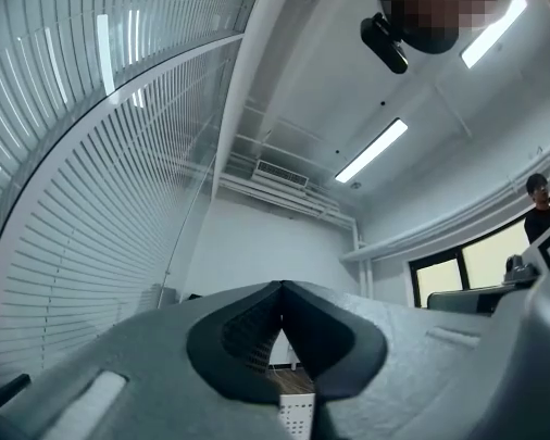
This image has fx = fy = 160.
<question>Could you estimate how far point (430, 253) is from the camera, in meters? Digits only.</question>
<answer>2.072</answer>
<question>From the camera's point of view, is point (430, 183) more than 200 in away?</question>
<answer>No.</answer>
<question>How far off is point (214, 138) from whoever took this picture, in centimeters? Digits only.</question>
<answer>132.1</answer>
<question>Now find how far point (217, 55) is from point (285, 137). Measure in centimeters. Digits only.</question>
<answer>206.6</answer>
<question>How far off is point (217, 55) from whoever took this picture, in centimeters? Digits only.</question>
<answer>59.0</answer>
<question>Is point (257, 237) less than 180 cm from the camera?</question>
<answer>No.</answer>
